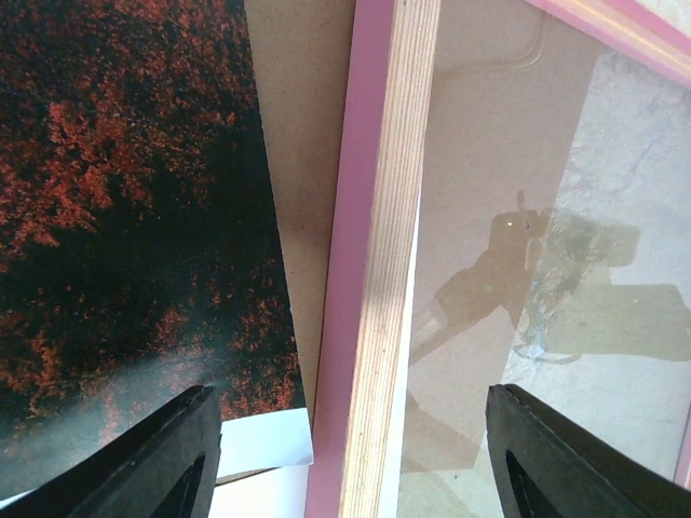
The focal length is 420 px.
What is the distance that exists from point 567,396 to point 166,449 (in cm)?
21.6

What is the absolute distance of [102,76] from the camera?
94 mm

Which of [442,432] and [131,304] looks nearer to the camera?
[131,304]

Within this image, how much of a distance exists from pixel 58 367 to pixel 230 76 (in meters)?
0.083

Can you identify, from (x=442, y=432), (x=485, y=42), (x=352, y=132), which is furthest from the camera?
(x=442, y=432)

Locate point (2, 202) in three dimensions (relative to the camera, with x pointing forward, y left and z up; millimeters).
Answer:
(89, 73, 12)

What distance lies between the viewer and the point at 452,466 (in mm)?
184

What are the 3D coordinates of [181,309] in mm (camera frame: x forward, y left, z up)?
(111, 44, -13)

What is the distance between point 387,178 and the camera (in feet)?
0.402

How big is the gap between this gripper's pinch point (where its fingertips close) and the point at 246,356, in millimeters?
40

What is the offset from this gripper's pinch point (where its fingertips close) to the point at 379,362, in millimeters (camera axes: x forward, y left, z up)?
(38, -9, 2)

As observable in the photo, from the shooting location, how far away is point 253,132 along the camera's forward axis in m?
0.112

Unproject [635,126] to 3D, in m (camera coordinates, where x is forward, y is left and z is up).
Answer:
(0.212, -0.146, 0.068)

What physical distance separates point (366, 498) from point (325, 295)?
0.234 feet

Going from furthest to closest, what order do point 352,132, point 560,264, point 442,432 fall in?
point 560,264 → point 442,432 → point 352,132

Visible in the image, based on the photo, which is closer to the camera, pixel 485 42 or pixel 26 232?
pixel 26 232

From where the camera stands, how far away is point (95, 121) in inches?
3.72

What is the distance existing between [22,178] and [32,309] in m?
0.029

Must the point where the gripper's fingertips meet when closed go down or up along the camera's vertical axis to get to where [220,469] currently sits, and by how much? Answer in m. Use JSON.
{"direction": "down", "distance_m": 0.027}

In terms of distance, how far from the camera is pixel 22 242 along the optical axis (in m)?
0.092

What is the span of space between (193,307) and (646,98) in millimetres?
237

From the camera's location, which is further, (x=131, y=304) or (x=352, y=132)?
(x=352, y=132)

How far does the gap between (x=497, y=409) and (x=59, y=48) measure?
0.121m

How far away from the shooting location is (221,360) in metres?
0.119

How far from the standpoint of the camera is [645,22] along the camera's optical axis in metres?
0.198

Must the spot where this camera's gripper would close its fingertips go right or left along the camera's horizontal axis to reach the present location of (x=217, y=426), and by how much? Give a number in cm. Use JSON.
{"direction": "left", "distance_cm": 3.0}

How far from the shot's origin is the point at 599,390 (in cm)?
23.9
